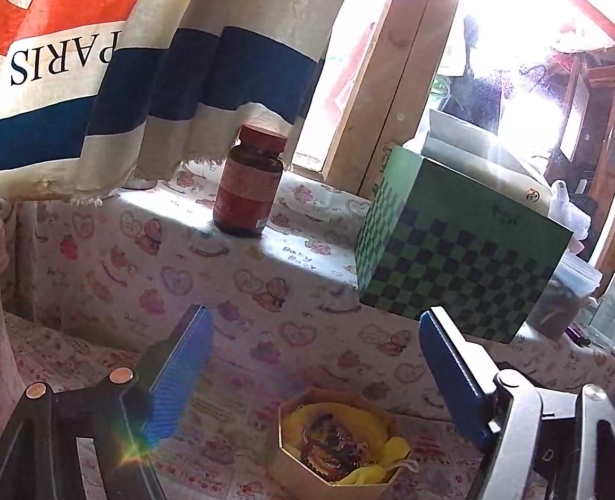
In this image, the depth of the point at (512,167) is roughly 26 centimetres.
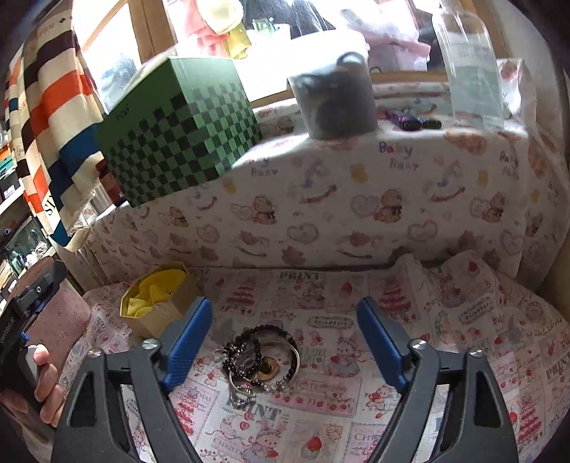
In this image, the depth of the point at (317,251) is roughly 26 centimetres.
